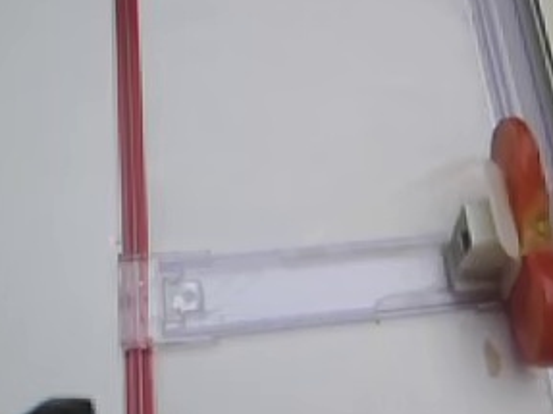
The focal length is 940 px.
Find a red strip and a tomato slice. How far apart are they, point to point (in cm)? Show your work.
Red strip: at (141, 388), depth ≈ 36.4 cm
Tomato slice: at (538, 291), depth ≈ 32.8 cm
Gap across the image ≈ 15.1 cm
Depth gap = 36.4 - 32.8 = 3.6 cm
Straight-line distance = √(gap across the image² + depth gap²) = √(15.1² + 3.6²) = 15.5 cm
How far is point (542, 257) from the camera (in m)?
0.331
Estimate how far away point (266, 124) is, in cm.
41.5
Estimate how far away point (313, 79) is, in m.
0.425
